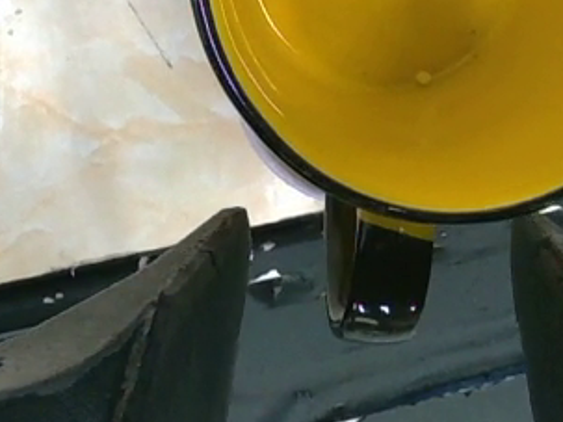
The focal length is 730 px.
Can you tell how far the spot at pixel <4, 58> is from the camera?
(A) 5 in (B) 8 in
B

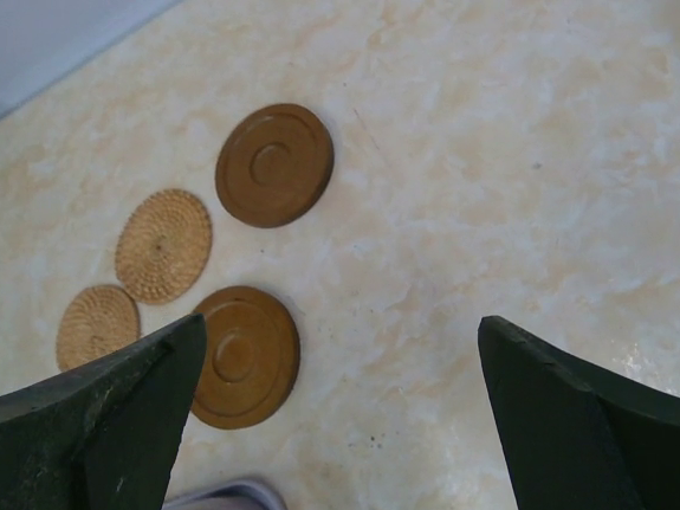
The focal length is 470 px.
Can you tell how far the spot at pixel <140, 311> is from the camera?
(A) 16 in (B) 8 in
A

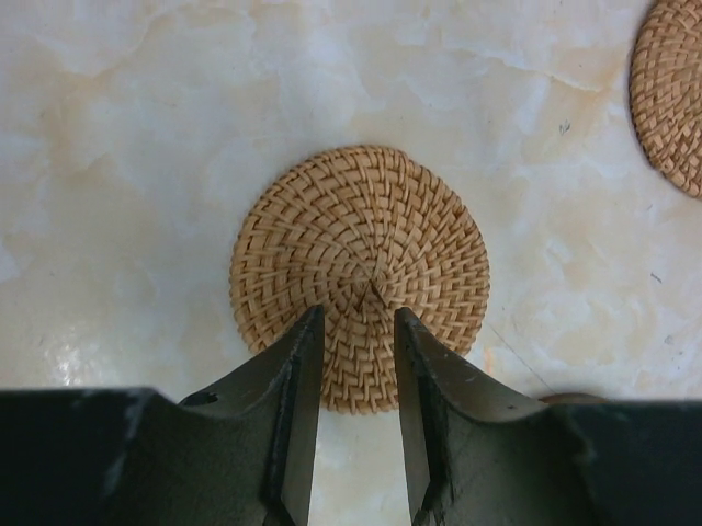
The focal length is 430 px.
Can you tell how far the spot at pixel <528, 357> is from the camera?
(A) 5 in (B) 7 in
B

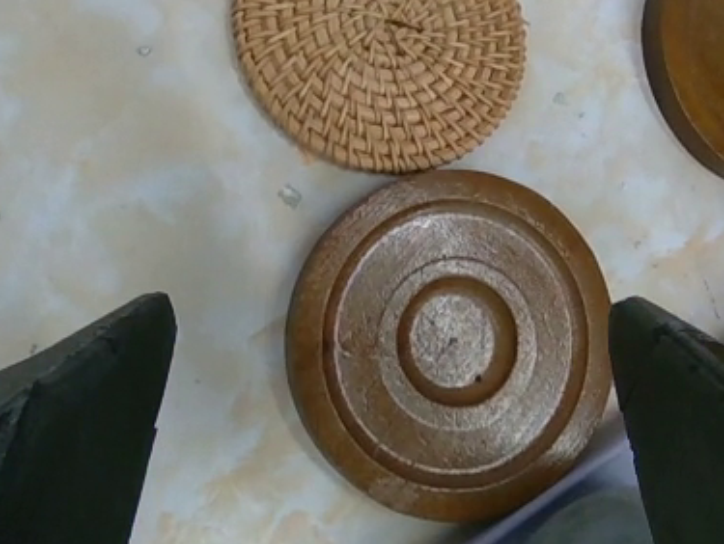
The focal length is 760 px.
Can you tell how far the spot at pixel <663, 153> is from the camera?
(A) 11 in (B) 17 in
A

